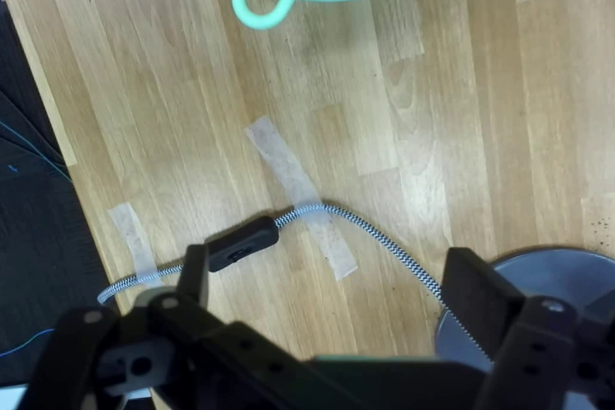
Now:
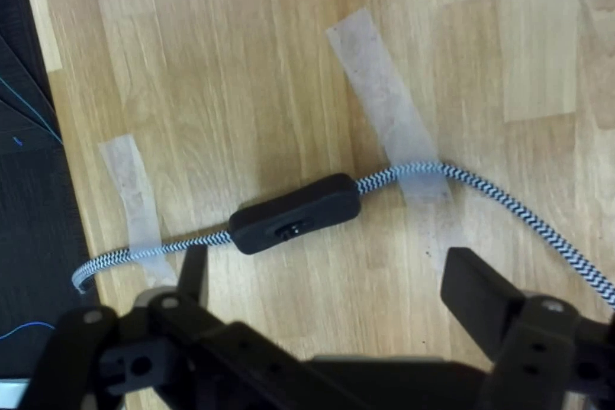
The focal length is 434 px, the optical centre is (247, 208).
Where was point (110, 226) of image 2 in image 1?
[122, 262]
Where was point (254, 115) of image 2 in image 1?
[207, 183]
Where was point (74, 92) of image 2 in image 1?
[87, 178]
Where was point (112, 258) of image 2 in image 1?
[125, 282]
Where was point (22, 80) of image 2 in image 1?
[10, 113]
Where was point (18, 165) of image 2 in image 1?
[16, 190]
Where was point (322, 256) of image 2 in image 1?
[262, 267]
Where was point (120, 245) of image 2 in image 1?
[129, 273]
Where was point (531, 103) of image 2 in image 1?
[372, 163]
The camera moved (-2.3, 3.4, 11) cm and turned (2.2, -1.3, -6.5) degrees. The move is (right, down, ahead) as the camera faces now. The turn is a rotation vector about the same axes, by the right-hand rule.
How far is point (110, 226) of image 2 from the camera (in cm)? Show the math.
Same point in image 1: (122, 262)
Lens distortion: small
With the camera's turn undone = (122, 262) rotated by (-2.2, 1.3, 6.5) degrees = (126, 265)
Disparity in y = 265 - 226 = 39 px
Pixels from centre = 265 - 208 = 57 px
Depth = (focal length × move down - pixels from centre × move ahead) / disparity = (434 × 3.4 - 57 × 11) / 39 = (1475.6 - 627) / 39 = 848.6 / 39 = 21.8 cm
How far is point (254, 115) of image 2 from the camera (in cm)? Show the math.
Same point in image 1: (207, 183)
Lens distortion: small
With the camera's turn undone = (207, 183) rotated by (-2.2, 1.3, 6.5) degrees = (219, 196)
Disparity in y = 196 - 115 = 81 px
Pixels from centre = 196 - 208 = -12 px
Depth = (focal length × move down - pixels from centre × move ahead) / disparity = (434 × 3.4 - (-12) × 11) / 81 = (1475.6 - (-132)) / 81 = 1607.6 / 81 = 19.8 cm
